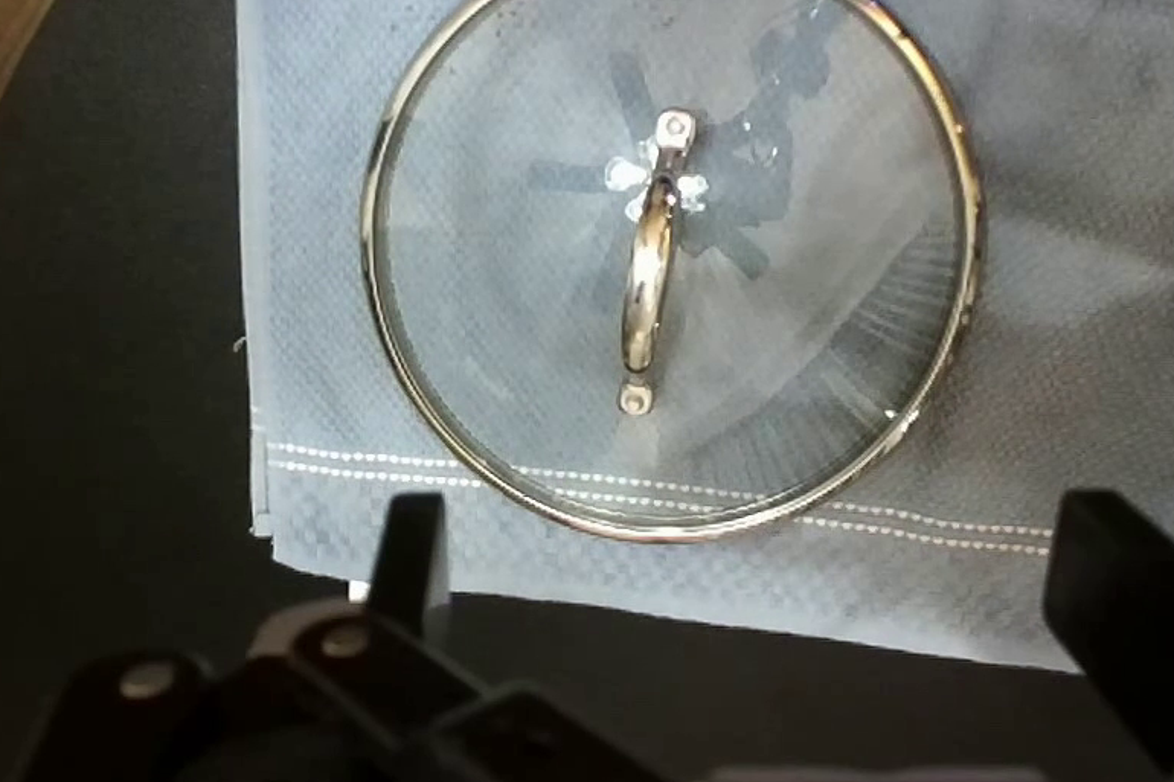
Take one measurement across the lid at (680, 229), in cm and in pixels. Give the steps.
True size ≈ 25.0 cm
Opposite edges: (374, 308), (968, 156)
Size in the image = sqrt((968 - 374)^2 + (308 - 156)^2) = 613 px
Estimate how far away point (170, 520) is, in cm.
55.4
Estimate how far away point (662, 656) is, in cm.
53.6
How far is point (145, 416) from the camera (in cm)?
54.0
